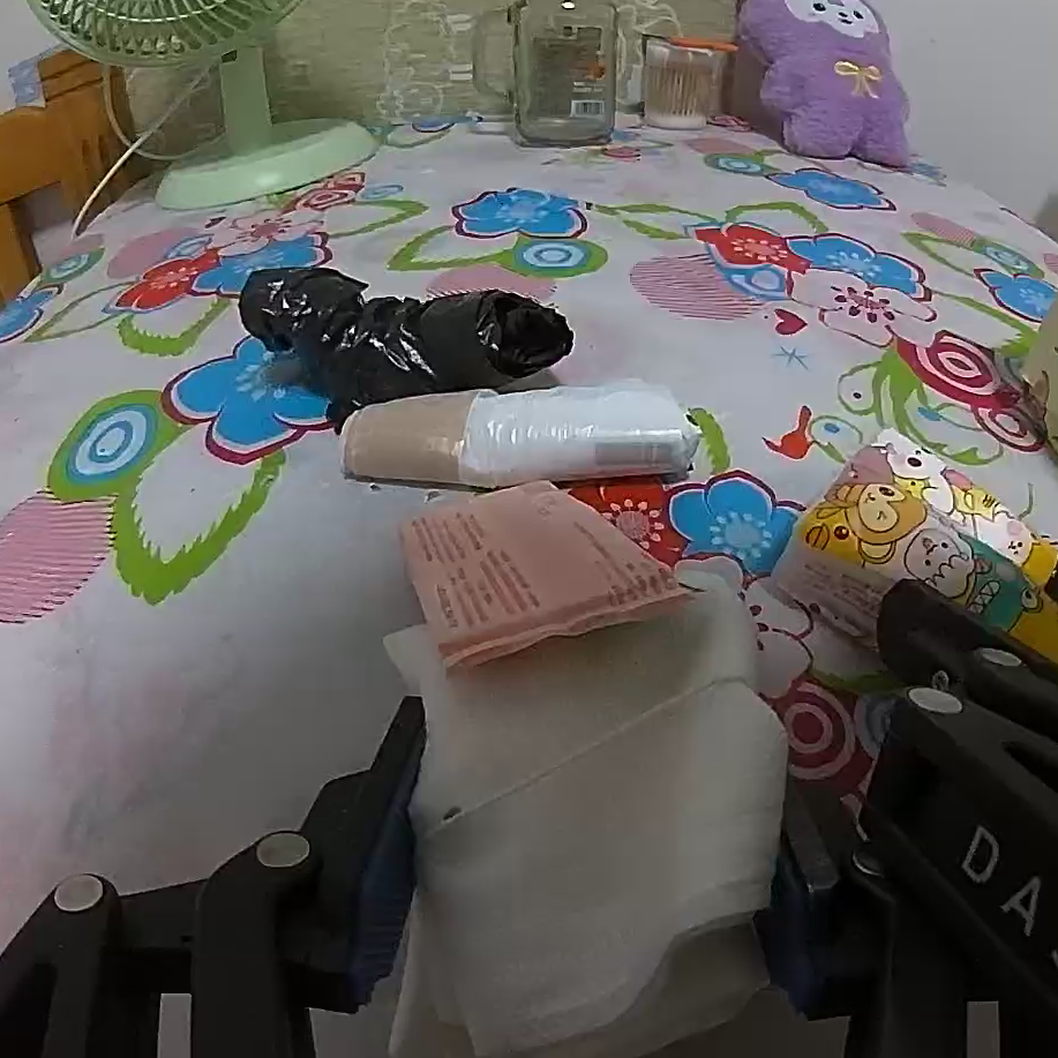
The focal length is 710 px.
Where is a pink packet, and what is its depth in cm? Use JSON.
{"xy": [534, 584], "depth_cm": 11.6}
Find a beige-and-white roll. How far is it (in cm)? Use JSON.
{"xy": [523, 445], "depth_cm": 18.7}
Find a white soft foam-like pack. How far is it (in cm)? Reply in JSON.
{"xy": [592, 930], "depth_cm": 8.1}
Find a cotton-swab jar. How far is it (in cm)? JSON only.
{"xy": [678, 82], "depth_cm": 49.7}
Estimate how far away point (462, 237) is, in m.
0.329
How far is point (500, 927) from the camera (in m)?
0.084
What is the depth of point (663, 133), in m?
0.509
